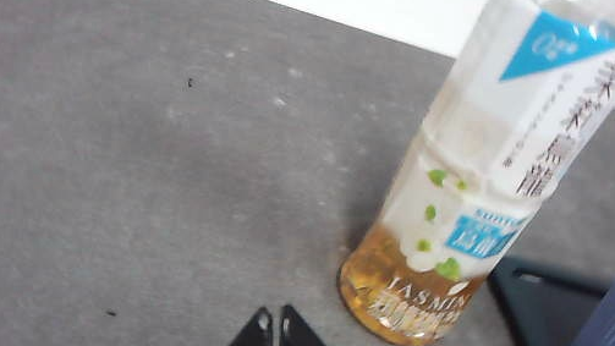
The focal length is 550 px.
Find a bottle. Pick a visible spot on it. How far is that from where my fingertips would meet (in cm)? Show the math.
Where the fingertips would meet: pixel (281, 323), depth ≈ 12.3 cm
Bottle: pixel (554, 48), depth ≈ 19.9 cm
Ahead = object depth - fingertip depth = 19.9 - 12.3 = 7.6 cm
Right of the fingertips ≈ 9.8 cm
Down from the fingertips ≈ -8.0 cm
Straight-line distance = sqrt(ahead^2 + right^2 + down^2) = sqrt(7.6^2 + 9.8^2 + (-8.0)^2) = 14.8 cm
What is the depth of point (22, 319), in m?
0.235
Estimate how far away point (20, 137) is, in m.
0.328
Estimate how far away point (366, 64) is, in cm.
60.1
